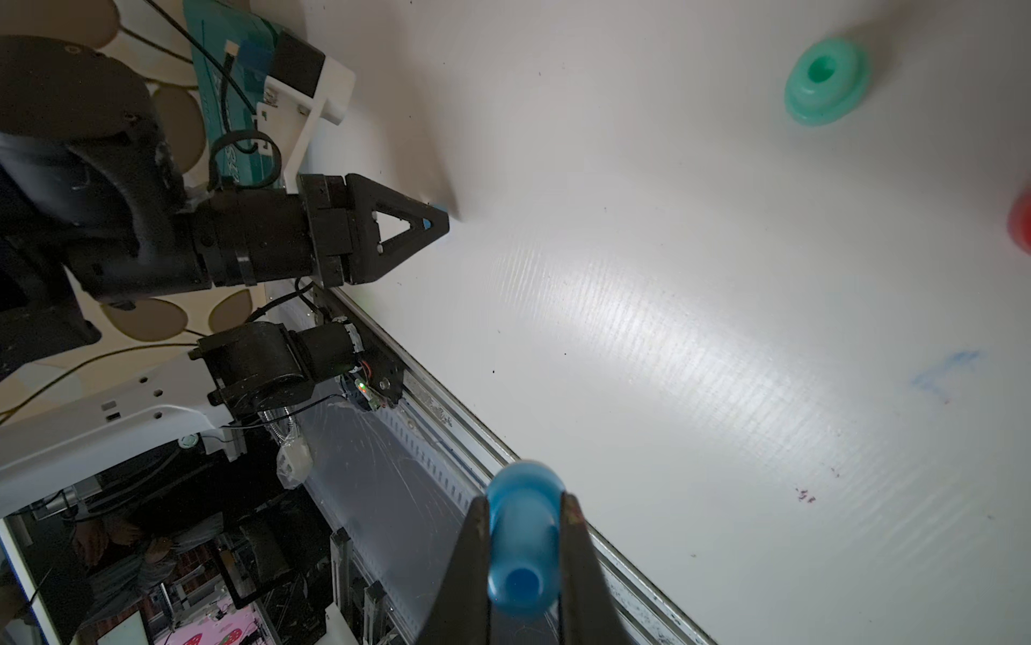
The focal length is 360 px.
Test: the small green plastic stamp width greater than 1 cm? Yes
